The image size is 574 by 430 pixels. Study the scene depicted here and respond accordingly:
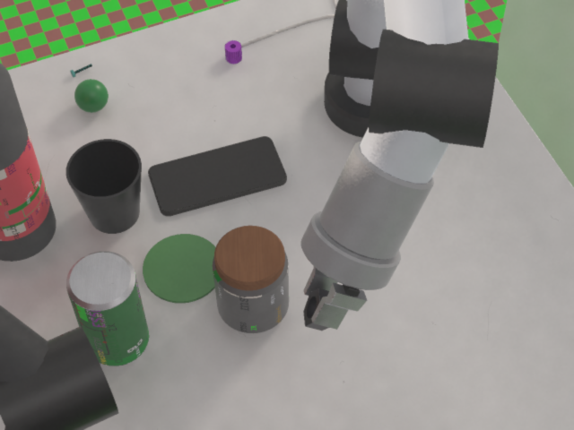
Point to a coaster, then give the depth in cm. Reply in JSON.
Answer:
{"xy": [180, 268], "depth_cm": 121.0}

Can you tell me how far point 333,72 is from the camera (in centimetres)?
125.1

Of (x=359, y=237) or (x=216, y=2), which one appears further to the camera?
(x=216, y=2)

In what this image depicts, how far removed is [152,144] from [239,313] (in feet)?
0.919

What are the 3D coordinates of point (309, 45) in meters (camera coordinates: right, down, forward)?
(0.029, -0.212, 1.401)

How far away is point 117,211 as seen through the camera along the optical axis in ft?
3.934

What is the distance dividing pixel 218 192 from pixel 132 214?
0.102 meters

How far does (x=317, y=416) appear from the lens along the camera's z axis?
1113 millimetres

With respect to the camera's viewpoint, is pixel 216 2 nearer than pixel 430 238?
No

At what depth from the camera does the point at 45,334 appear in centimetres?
117.0

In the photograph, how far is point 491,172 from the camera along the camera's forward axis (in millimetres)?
1284

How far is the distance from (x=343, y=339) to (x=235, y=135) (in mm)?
297

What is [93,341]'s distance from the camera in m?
1.107

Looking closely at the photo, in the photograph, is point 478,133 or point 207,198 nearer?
point 478,133

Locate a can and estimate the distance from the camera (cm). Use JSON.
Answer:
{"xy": [108, 306], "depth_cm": 105.0}

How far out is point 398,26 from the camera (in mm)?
891

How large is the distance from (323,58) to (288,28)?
0.065 m

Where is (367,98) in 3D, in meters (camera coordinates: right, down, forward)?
(0.092, -0.133, 1.289)

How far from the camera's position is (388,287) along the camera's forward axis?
47.16 inches
